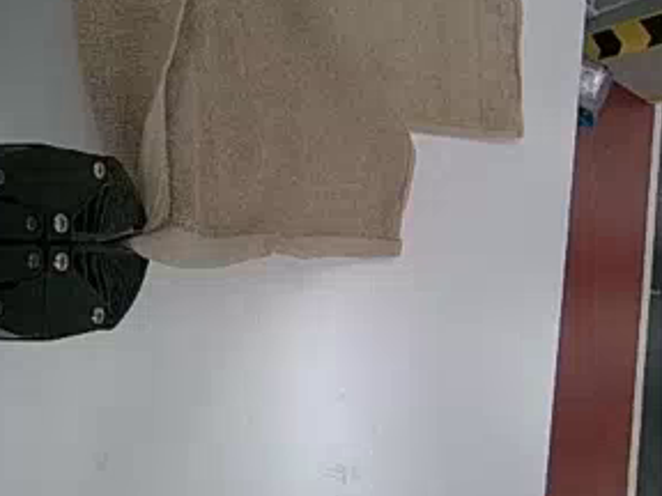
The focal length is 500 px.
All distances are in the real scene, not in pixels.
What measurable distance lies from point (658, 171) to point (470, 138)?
2840 millimetres

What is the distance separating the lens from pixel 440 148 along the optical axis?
0.461m

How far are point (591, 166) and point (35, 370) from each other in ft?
8.111

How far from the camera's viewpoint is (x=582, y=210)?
88.78 inches

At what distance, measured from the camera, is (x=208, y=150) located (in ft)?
1.029

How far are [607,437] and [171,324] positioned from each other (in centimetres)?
274.5

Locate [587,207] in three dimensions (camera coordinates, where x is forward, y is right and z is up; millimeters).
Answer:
(2284, 1159, 183)

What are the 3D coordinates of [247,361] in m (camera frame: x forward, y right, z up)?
(0.348, -0.059, -0.079)

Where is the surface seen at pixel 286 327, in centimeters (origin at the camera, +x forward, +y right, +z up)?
(36.7, -3.3, -5.8)

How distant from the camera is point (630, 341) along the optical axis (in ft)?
8.544

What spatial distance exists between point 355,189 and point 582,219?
2.167 metres

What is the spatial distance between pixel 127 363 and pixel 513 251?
1.312ft

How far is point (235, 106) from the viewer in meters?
0.329

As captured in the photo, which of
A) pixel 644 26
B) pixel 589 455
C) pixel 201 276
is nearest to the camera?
pixel 201 276

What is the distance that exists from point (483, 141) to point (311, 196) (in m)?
0.221

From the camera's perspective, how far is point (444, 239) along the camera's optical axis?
0.468 meters

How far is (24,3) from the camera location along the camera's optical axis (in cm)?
26.2

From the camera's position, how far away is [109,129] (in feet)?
0.911

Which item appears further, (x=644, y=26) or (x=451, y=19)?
(x=644, y=26)

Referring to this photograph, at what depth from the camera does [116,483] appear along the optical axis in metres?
0.297

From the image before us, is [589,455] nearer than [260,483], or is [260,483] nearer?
[260,483]

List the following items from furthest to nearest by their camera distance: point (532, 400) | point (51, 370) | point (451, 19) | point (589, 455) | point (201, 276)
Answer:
point (589, 455) → point (532, 400) → point (451, 19) → point (201, 276) → point (51, 370)

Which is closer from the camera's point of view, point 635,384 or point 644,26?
point 644,26
